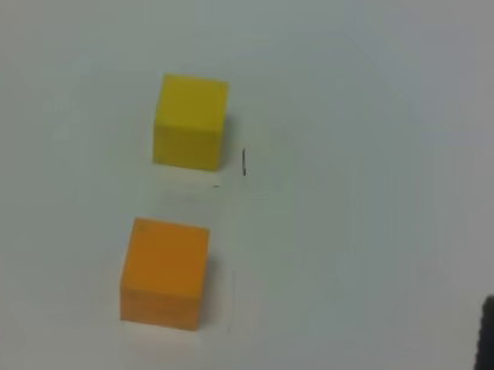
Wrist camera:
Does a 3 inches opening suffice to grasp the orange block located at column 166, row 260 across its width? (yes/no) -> yes
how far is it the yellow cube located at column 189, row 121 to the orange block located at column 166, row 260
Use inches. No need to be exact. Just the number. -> 4
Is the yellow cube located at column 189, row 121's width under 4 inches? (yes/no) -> yes
